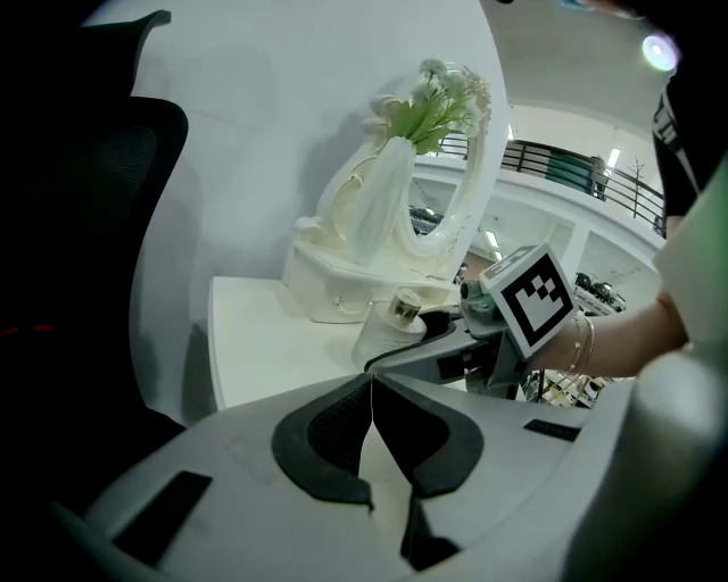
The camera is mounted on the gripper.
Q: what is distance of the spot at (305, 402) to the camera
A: 6.4 cm.
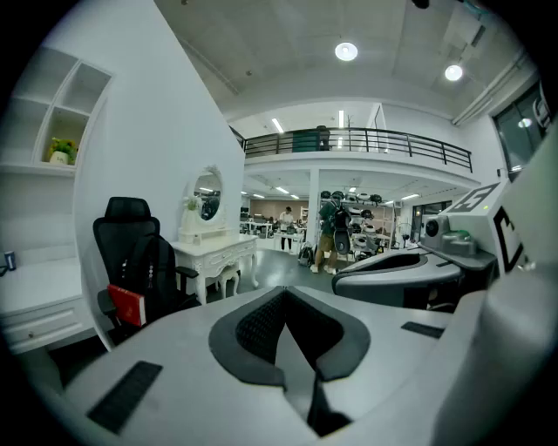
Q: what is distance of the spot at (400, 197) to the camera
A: 365.2 cm.
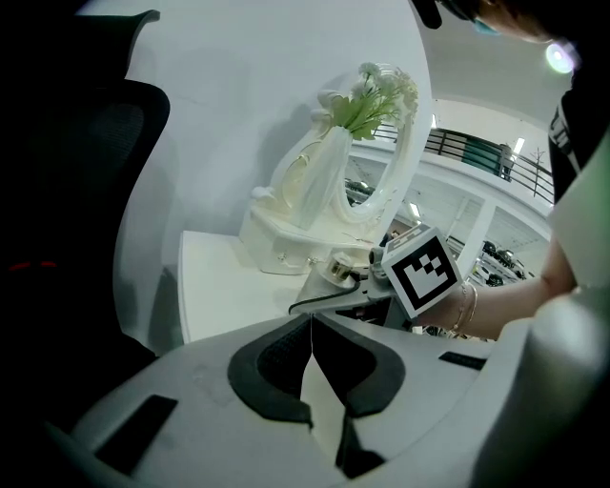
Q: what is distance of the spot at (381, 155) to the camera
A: 253.5 cm.
